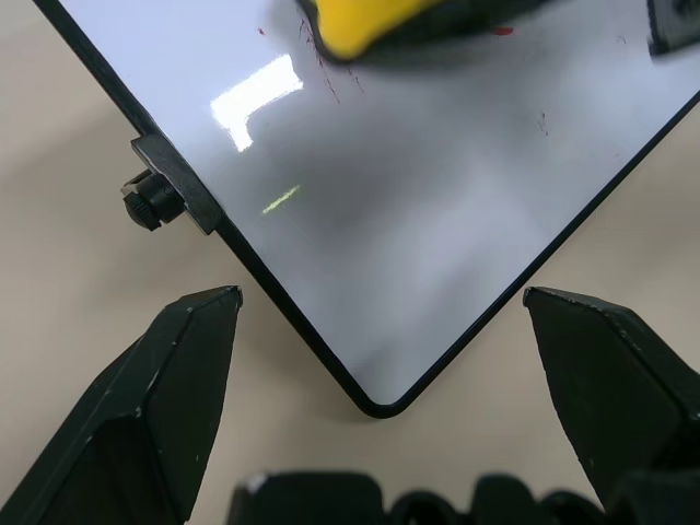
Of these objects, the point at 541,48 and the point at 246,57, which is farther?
the point at 541,48

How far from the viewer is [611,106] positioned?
19.6 cm

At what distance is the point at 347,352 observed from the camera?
14.4 cm

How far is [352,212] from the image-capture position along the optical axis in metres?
0.14

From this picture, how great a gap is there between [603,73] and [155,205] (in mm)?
197

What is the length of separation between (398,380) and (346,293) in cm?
3.7

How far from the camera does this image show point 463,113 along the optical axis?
6.41 inches

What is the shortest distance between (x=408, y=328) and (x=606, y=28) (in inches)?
6.53

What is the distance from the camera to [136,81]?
4.66 inches

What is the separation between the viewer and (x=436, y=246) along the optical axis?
0.16 metres

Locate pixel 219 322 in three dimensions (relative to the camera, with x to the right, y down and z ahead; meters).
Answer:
(-0.027, 0.012, 0.089)

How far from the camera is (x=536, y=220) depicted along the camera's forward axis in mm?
180

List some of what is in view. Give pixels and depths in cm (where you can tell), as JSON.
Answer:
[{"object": "black knob", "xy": [154, 199], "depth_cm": 11.8}, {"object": "eraser", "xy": [361, 22]}]

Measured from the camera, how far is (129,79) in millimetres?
118

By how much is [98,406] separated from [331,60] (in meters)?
0.12

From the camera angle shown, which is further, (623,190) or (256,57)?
(623,190)

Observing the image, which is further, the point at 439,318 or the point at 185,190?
the point at 439,318

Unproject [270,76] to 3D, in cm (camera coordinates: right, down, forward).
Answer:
(-2.5, -5.9, 13.4)
